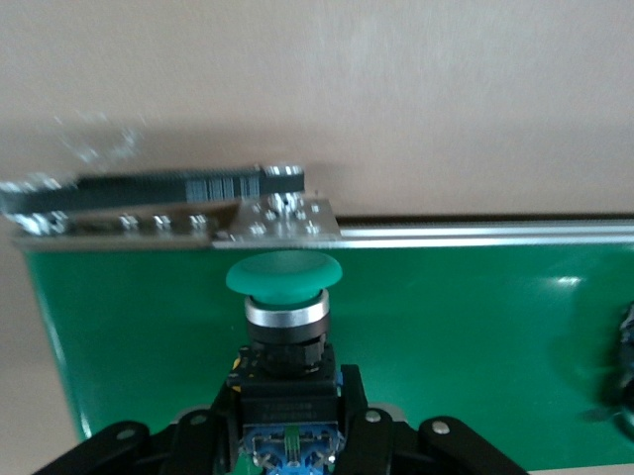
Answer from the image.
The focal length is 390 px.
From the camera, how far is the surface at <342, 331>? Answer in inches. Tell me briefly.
The z-distance from the camera to the surface at <342, 331> is 7.1 in.
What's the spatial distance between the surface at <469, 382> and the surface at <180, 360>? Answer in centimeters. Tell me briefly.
Taking depth into account, the surface at <469, 382> and the surface at <180, 360> are 14.6 cm apart.
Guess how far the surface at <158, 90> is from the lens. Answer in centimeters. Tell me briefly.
The surface at <158, 90> sits 20.0 cm from the camera.
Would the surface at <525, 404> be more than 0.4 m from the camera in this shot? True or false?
False
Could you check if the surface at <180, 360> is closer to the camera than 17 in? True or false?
True
